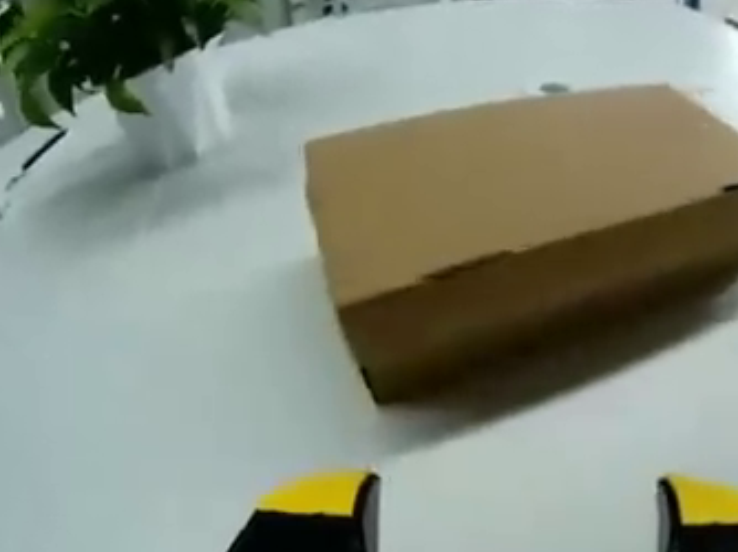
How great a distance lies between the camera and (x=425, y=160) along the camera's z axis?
266 millimetres

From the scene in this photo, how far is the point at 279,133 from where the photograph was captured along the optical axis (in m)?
0.537

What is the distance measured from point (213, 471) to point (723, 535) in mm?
261

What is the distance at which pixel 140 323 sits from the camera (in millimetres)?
352

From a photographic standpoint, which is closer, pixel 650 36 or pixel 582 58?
pixel 582 58

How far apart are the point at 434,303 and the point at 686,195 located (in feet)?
0.491

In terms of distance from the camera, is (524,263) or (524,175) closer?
(524,263)

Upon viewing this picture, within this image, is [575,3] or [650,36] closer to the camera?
[650,36]

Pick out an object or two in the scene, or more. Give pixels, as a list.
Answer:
- potted green plant (142, 5)
- white table (120, 367)

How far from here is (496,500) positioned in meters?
0.211

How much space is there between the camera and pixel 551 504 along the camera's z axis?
0.661ft

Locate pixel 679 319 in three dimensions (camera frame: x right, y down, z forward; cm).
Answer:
(20.1, 3.1, 25.6)

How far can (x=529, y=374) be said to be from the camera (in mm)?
257

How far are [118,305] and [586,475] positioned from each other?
38.3 cm

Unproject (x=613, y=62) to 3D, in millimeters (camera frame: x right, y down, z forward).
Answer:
(350, -328, 577)

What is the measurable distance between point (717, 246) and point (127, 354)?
1.410 ft

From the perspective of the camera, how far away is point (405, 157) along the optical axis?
27.2 cm

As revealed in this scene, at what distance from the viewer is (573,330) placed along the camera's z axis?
0.846 feet
